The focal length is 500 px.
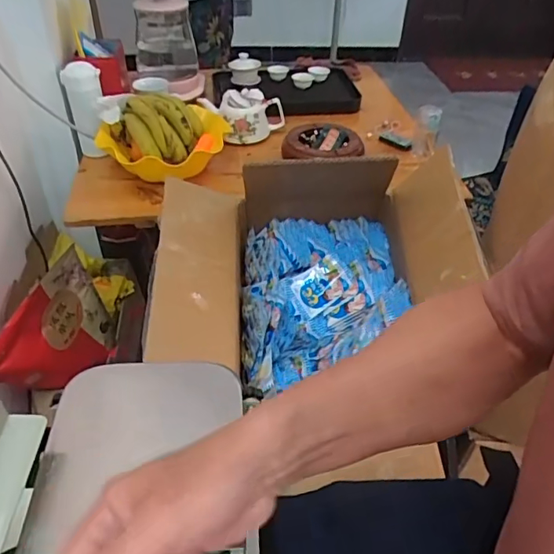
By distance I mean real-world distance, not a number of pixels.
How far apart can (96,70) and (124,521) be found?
2.968 feet

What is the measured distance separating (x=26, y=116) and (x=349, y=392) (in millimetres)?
886

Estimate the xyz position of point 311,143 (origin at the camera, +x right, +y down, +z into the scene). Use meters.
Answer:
(0.072, -0.276, 1.039)

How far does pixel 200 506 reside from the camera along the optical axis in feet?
0.869

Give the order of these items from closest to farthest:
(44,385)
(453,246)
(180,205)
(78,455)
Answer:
(78,455) < (453,246) < (180,205) < (44,385)

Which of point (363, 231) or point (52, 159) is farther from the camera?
point (52, 159)

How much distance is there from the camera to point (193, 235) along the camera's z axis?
0.788 metres

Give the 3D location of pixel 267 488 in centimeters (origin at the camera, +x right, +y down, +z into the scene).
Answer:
(-0.5, 12.3, 29.3)

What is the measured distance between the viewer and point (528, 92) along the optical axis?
1513 mm

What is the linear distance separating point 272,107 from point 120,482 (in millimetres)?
967

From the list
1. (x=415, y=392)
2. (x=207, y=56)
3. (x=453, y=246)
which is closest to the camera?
(x=415, y=392)

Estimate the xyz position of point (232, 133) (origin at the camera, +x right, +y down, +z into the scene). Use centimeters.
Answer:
(-9.6, -31.3, 109.1)

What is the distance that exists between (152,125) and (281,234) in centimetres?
31.9

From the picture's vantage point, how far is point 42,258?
1054mm

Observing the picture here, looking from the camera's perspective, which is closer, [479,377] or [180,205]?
[479,377]

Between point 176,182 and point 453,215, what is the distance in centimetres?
43.7

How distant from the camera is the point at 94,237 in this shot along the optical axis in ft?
3.869

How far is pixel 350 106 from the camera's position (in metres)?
1.265

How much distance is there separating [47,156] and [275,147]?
1.561 ft

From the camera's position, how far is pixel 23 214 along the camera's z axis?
3.255 feet

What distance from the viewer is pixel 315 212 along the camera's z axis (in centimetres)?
91.6

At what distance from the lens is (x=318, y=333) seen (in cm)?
85.7

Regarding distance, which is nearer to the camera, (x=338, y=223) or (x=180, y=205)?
(x=180, y=205)
